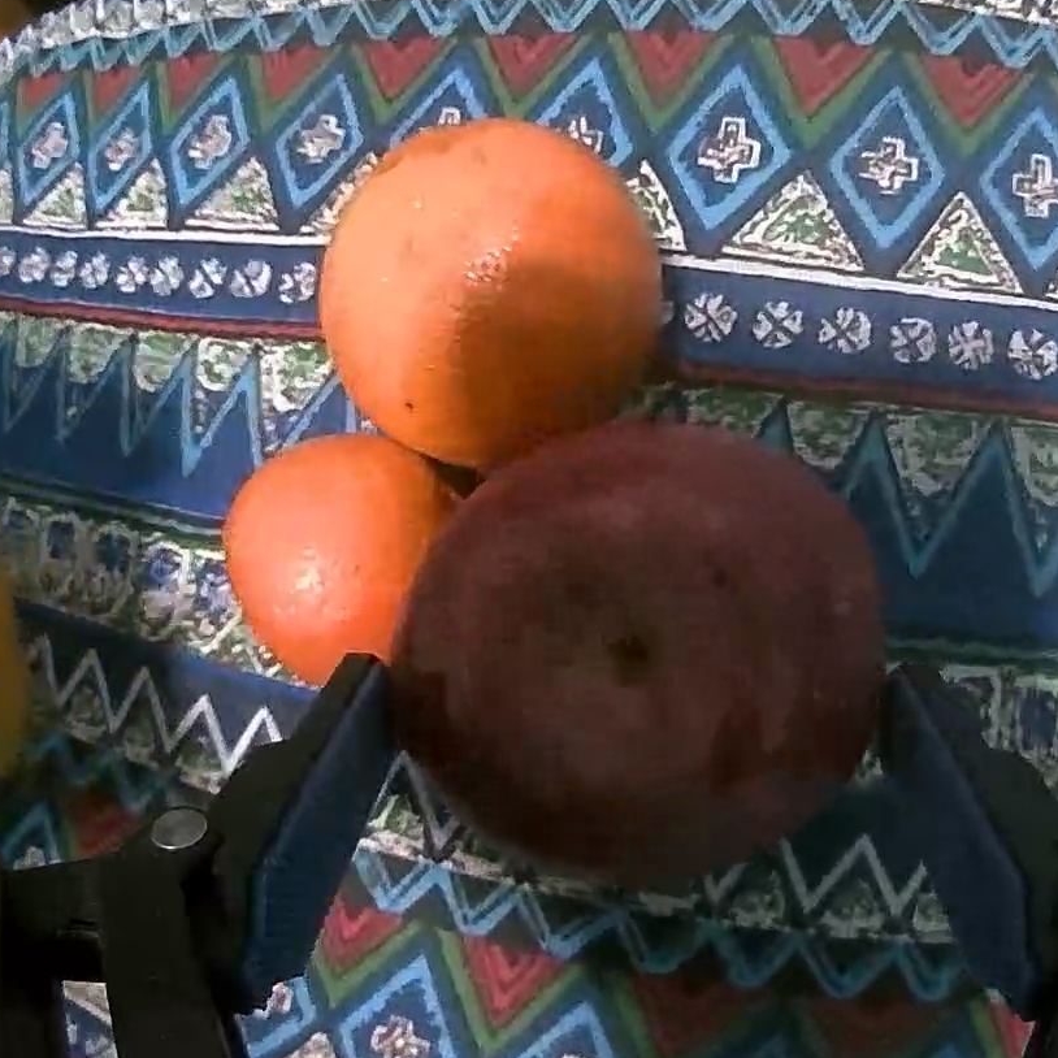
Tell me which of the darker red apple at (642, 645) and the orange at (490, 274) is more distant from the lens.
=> The orange is deeper.
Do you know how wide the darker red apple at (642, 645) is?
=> Something like 6 cm.
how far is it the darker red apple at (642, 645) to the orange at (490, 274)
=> 6 cm or so.
